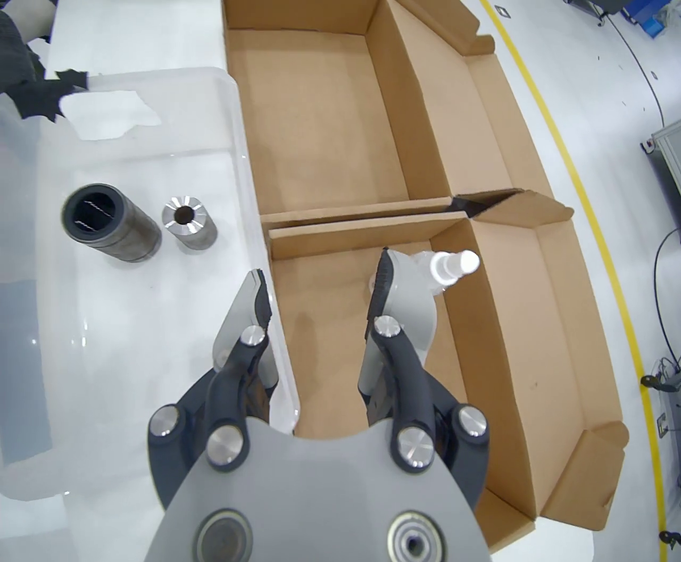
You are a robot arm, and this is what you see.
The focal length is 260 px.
<question>Less than 100mm between the lens and the white bottle at x=452, y=265? Yes or no?</question>
<answer>no</answer>
<question>Estimate depth: the smaller silver collet at x=189, y=221.</question>
<answer>roughly 240mm</answer>
<question>Estimate the camera's range to the point at x=286, y=522.</question>
<answer>roughly 46mm</answer>
